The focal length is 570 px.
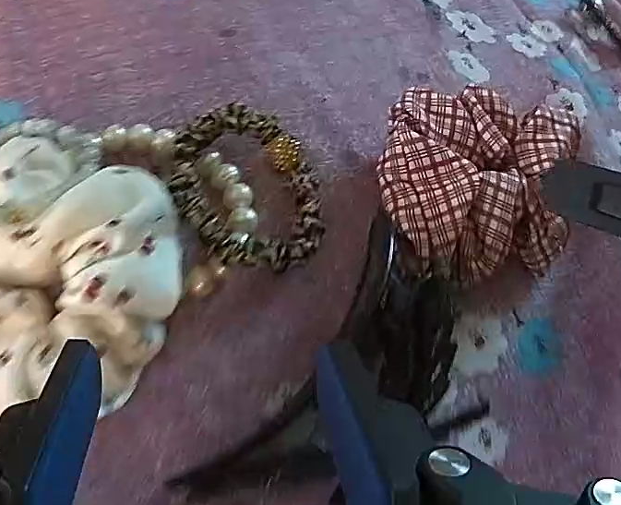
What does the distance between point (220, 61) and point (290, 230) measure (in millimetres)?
80

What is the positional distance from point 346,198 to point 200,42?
9.1 cm

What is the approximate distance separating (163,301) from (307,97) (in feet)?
0.373

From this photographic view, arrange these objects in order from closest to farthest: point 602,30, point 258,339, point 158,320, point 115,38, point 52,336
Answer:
1. point 52,336
2. point 158,320
3. point 258,339
4. point 115,38
5. point 602,30

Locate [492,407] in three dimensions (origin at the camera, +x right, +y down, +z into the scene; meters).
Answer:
(0.066, 0.055, 0.190)

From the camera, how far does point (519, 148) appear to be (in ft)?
0.668

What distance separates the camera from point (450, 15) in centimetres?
26.6

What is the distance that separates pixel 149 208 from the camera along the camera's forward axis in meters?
0.154

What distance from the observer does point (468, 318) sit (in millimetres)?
201

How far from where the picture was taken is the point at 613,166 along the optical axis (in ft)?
0.821

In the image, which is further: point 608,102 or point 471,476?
point 608,102

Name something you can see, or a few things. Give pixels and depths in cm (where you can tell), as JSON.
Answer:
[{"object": "pearl bracelet", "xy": [216, 191]}, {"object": "red checked scrunchie", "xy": [470, 191], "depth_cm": 18.8}, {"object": "spotted bracelet", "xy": [271, 191]}, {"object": "white scrunchie", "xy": [41, 265], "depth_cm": 14.2}, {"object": "black hair clip", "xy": [410, 320], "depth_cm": 16.7}]

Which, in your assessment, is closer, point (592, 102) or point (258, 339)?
point (258, 339)

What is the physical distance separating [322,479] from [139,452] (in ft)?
0.185

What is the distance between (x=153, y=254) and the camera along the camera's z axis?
5.85 inches

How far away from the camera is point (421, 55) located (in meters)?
0.248

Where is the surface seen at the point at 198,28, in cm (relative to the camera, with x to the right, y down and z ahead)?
(-4.6, -9.5, 22.5)

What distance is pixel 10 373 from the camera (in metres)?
0.131
